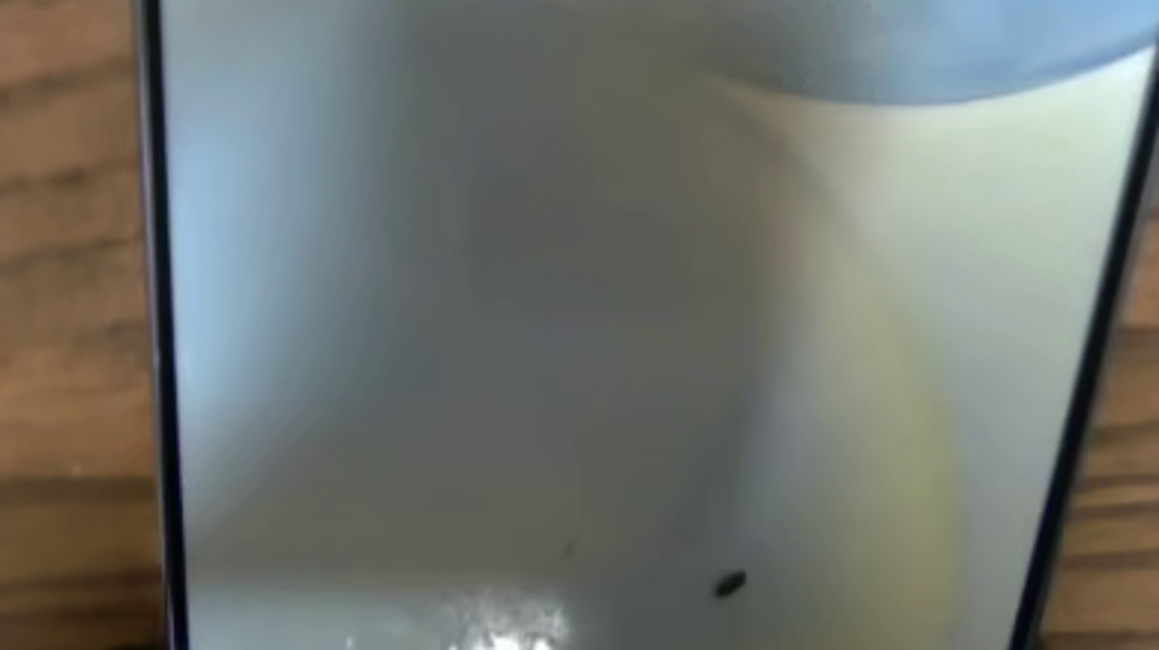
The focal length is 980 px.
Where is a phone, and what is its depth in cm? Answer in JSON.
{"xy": [660, 106], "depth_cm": 7.1}
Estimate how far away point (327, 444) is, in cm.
7.9
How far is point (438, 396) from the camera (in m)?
0.078
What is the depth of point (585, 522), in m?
0.081
